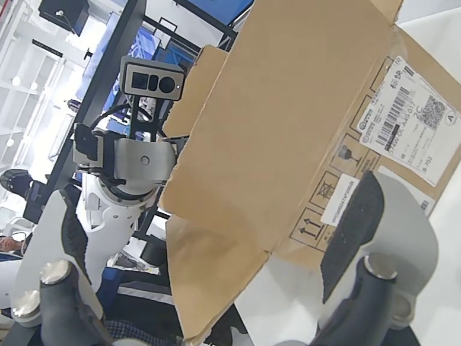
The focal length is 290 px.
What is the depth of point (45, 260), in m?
0.08
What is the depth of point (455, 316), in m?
0.25
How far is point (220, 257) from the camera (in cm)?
31.9
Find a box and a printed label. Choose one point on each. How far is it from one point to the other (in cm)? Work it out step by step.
Box: at (322, 93), depth ≈ 24.1 cm
Printed label: at (406, 123), depth ≈ 26.9 cm
Difference across the image ≈ 9.4 cm
Depth difference = 26.9 - 24.1 = 2.8 cm
Straight-line distance = √(difference across the image² + depth difference²) = √(9.4² + 2.8²) = 9.8 cm
